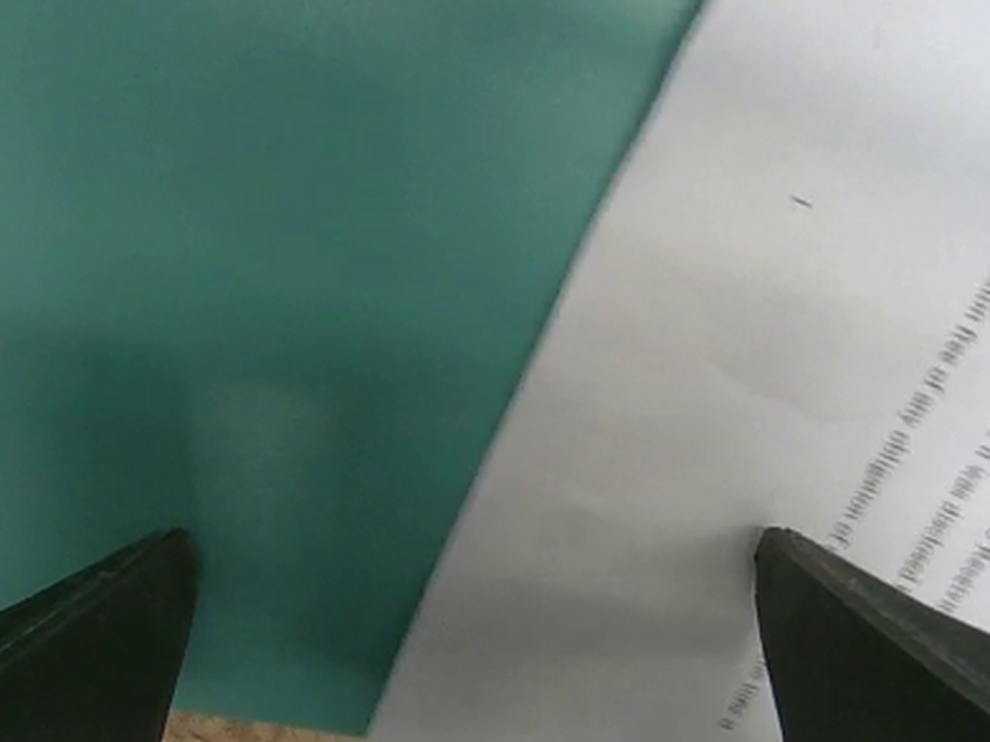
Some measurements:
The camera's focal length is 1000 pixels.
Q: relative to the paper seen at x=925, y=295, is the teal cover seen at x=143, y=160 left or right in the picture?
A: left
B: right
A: A
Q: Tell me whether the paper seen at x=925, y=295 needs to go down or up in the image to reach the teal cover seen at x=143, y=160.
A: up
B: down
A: A
